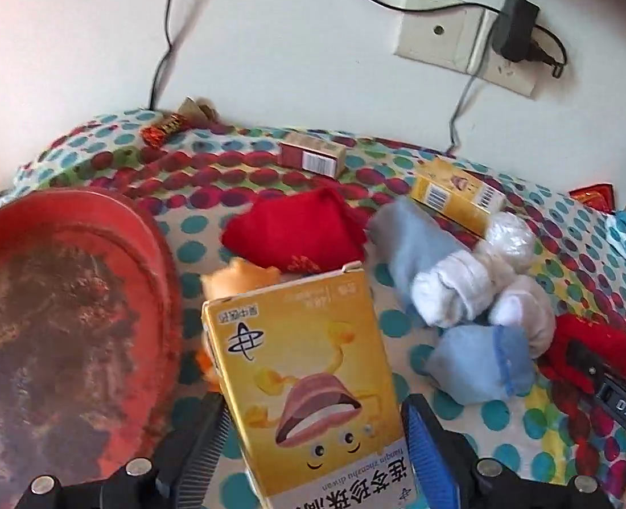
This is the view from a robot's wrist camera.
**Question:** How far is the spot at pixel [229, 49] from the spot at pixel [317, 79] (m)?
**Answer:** ~0.11 m

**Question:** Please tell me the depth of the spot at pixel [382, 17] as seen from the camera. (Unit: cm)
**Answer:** ~31 cm

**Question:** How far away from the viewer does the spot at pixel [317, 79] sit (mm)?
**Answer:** ~372 mm

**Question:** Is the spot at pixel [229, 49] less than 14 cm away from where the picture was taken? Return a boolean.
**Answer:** false

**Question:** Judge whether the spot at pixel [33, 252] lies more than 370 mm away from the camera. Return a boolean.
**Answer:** false

